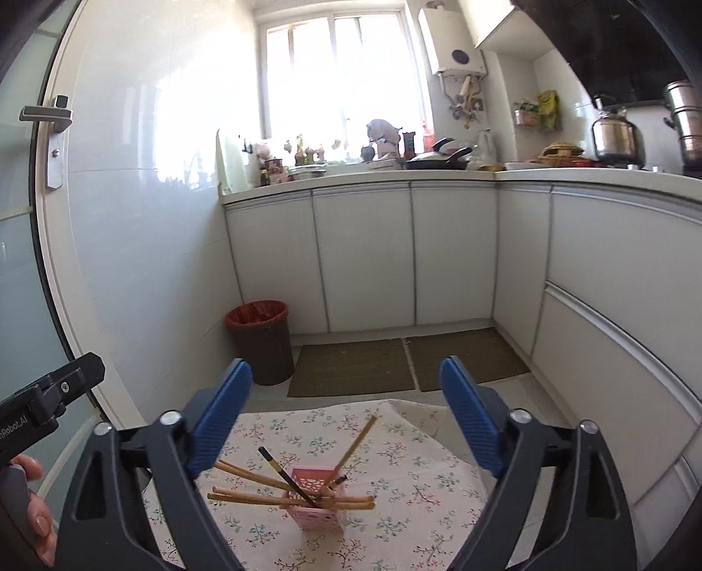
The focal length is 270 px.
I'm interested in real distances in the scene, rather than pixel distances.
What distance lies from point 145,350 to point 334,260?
80.4 cm

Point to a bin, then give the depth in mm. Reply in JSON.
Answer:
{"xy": [261, 343], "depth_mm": 973}

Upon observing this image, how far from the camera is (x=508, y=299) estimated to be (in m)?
1.02

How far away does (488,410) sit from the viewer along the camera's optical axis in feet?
0.24

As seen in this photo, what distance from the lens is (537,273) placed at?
2.581 feet

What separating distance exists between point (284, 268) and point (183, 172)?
593 millimetres

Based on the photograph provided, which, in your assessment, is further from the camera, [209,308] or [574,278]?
[209,308]

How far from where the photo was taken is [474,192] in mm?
1005

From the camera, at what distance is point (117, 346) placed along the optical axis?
1.534 ft

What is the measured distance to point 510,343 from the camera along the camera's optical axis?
1087 millimetres

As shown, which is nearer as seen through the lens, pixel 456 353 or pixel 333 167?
pixel 456 353

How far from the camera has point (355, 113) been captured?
1.48 meters

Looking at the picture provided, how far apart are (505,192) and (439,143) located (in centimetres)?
42.5

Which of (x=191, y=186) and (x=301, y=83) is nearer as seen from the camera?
(x=191, y=186)

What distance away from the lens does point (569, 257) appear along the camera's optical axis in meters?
0.60

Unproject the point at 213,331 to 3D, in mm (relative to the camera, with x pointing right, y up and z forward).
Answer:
(-511, -157, 946)

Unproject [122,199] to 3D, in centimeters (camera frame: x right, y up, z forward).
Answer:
(-57.9, 23.7, 49.1)

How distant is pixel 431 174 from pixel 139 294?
109.9 cm
